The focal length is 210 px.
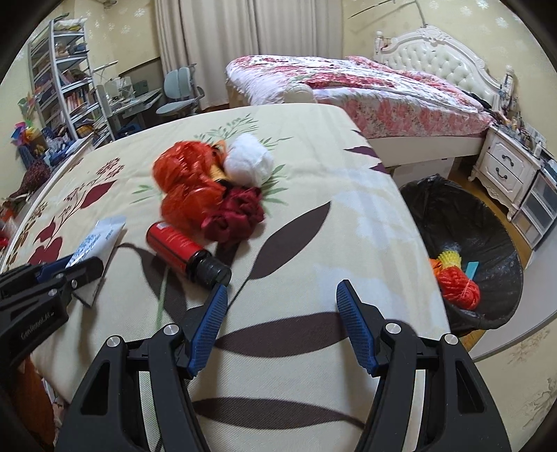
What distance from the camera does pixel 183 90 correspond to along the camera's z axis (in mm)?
1825

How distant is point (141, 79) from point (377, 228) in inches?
123.41

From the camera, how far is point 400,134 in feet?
2.495

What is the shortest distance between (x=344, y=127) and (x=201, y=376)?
1.117ft

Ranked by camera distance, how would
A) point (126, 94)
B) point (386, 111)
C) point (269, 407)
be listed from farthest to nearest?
point (126, 94) → point (386, 111) → point (269, 407)

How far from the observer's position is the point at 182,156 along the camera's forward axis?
0.459 feet

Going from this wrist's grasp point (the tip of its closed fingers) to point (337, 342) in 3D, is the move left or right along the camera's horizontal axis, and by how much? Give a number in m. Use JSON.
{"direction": "right", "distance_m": 0.029}

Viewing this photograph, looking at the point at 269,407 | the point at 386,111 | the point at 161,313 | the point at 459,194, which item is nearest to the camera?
the point at 269,407

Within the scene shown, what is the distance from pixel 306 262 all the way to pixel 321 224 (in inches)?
1.42

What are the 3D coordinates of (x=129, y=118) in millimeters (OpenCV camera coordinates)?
(-1586, -1210, 1564)

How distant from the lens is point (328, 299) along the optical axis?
0.121 metres

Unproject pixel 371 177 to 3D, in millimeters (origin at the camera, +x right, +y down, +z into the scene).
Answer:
(92, -59, 201)

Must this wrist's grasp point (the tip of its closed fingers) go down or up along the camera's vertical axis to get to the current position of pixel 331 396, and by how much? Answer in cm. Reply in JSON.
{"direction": "down", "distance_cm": 4.7}

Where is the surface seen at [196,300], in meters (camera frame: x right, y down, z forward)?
(-0.053, 0.041, 0.121)

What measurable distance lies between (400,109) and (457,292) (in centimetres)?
77.6

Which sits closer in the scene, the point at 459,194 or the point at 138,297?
the point at 138,297

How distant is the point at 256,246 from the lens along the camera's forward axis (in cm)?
14.8

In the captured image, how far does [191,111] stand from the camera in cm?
204.3

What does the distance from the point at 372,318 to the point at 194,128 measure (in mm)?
386

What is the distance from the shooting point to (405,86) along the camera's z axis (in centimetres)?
70.0

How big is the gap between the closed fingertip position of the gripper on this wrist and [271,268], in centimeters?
1.8

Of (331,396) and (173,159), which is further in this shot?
(173,159)

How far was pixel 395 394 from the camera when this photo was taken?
0.140ft

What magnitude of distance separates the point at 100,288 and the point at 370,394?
204 millimetres

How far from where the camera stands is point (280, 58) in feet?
5.000

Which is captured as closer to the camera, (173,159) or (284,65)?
(173,159)

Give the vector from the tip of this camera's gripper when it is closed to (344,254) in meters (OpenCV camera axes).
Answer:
(0.042, -0.022, 0.013)
